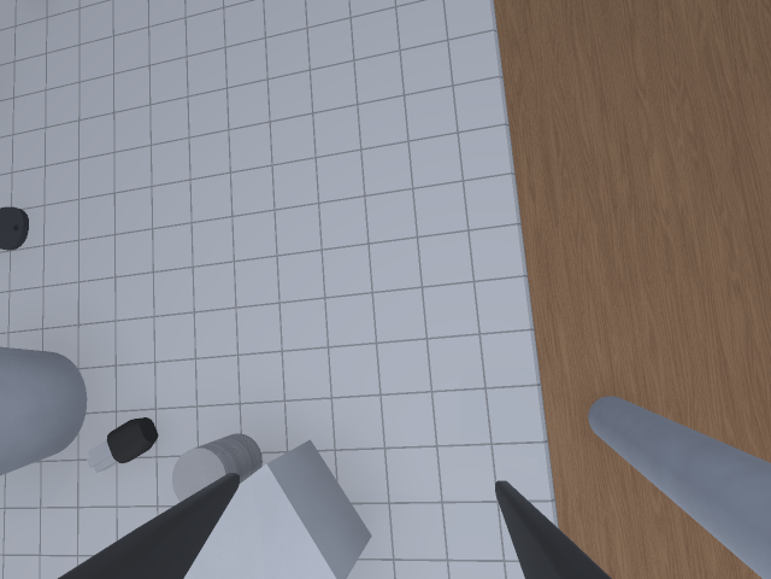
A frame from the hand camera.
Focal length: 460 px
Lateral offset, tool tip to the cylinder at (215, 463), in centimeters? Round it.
7 cm to the left or so.
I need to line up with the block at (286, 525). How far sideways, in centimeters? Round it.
About 3 cm to the left.
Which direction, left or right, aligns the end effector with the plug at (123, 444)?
Left.
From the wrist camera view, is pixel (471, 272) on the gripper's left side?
No
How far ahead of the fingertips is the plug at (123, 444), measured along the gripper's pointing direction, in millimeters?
Close to 63 mm.
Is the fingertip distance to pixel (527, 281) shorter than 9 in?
Yes
